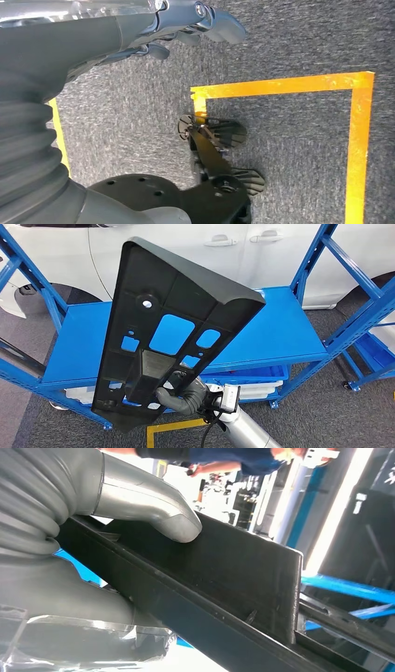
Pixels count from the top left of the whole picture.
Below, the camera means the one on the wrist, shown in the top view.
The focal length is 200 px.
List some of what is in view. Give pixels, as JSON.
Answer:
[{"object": "grey floor", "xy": [288, 42]}]

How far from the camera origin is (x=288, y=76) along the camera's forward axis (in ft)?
0.985

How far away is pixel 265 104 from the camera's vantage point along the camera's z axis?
316 mm

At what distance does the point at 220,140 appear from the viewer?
0.333m
